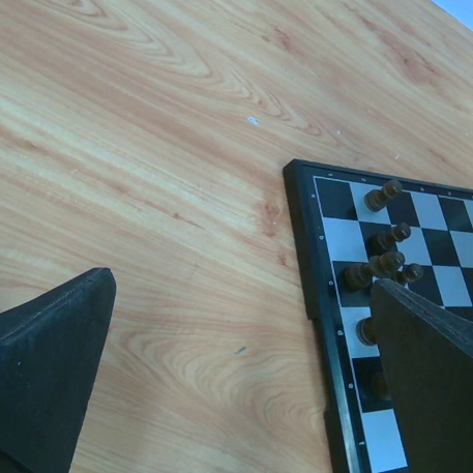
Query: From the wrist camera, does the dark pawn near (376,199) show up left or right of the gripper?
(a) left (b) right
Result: b
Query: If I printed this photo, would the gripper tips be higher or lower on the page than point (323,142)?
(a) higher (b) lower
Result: b
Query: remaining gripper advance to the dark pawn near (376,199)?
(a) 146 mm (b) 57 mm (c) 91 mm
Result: a
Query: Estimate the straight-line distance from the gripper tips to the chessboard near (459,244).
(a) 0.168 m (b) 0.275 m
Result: b
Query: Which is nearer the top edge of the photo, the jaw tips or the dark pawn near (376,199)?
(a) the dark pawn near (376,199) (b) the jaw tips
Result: a
